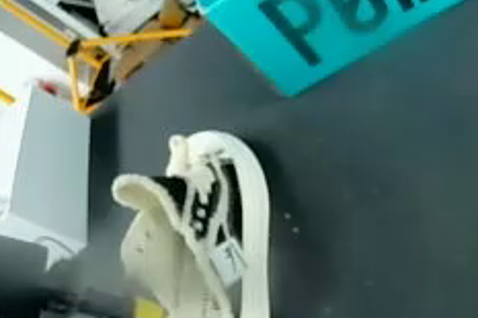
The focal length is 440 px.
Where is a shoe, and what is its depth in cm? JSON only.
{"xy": [197, 234], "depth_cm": 36.3}
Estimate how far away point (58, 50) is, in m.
2.369
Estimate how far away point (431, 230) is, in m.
0.322
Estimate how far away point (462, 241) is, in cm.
30.2
